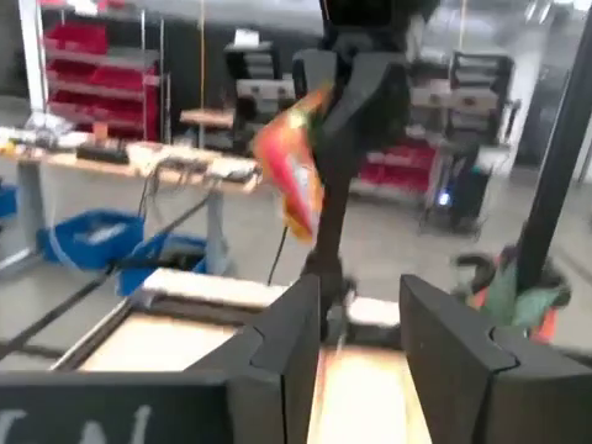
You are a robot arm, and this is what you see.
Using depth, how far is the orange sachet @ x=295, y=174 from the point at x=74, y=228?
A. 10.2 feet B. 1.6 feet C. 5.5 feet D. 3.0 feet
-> A
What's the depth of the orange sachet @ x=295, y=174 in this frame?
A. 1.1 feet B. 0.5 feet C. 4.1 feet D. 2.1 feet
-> B
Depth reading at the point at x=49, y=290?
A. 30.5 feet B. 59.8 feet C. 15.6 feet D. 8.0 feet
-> D
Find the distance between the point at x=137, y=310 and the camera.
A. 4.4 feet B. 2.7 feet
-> B
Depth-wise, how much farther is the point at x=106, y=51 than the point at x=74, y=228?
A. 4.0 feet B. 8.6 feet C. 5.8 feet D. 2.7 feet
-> C
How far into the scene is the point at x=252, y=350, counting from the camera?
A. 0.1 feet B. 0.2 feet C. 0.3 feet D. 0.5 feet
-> B
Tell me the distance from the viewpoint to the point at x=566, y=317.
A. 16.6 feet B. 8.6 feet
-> B
